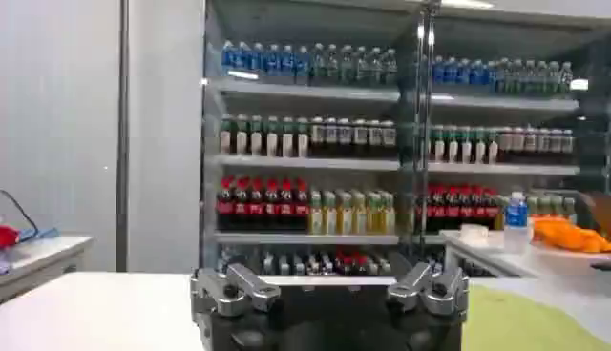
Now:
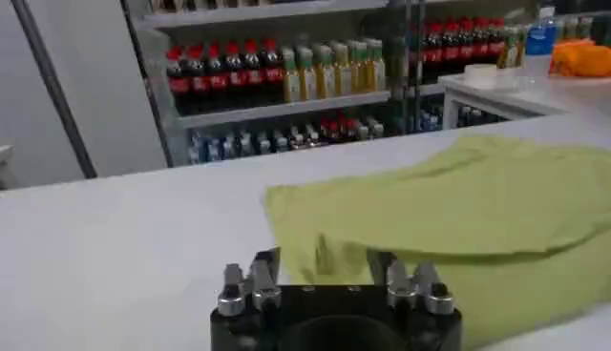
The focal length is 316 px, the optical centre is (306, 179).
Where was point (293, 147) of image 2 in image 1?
[308, 273]
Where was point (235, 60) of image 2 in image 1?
[272, 194]
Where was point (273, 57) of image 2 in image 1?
[303, 196]
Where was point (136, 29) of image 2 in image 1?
[205, 162]
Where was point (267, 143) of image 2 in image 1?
[287, 266]
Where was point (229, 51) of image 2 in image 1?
[269, 186]
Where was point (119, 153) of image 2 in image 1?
[153, 254]
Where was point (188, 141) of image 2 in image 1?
[218, 254]
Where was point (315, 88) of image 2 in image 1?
[334, 225]
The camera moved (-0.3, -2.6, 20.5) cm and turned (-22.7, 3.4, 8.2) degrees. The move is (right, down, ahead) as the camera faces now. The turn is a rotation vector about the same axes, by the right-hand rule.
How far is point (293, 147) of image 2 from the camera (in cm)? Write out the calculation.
Match in image 1: (308, 273)
Lens distortion: small
Corrected for the turn = (308, 273) rotated by (22.7, -3.4, -8.2) degrees = (293, 146)
Disparity in y = 146 - 147 = -1 px, too small to triangulate
Depth ~ 136.2 cm
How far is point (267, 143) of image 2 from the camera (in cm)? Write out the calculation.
Match in image 1: (287, 266)
Lens distortion: small
Corrected for the turn = (287, 266) rotated by (22.7, -3.4, -8.2) degrees = (272, 142)
Disparity in x = 272 - 267 = 5 px, too small to triangulate
Depth ~ 134.5 cm
